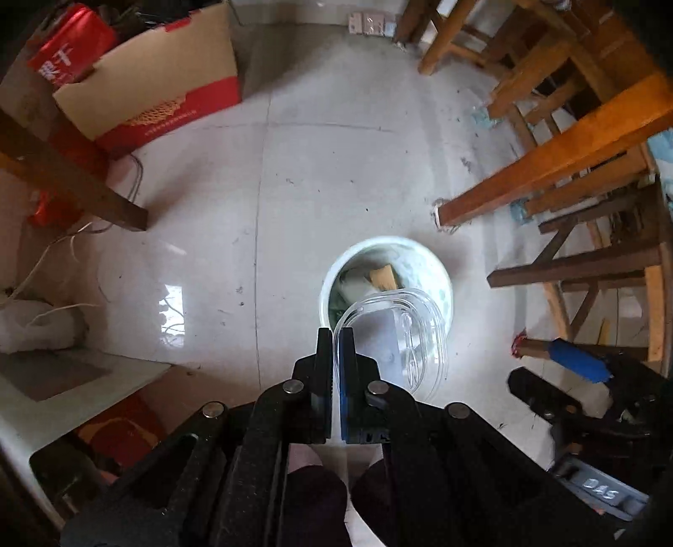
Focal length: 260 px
(1) Need depth of the point at (292, 294) from the camera.
(A) 9 inches (B) 18 inches
Solution: (B) 18 inches
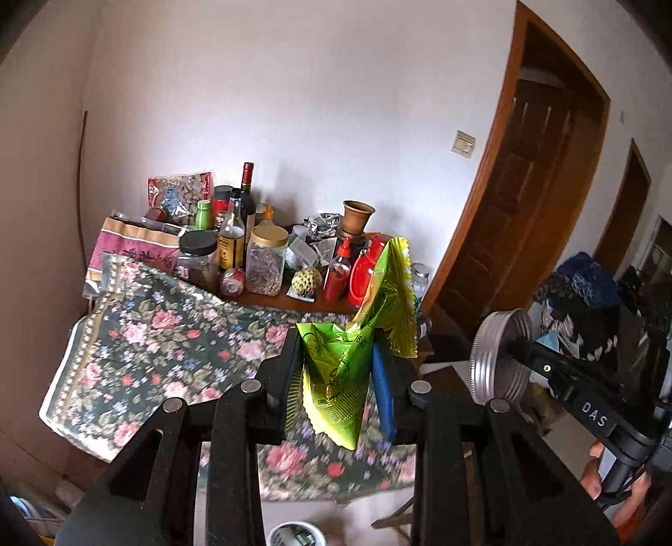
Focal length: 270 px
(2) Need depth of the point at (347, 436) from the camera.
(A) 4 inches (B) 2 inches (C) 1 inch (D) 8 inches
Solution: (A) 4 inches
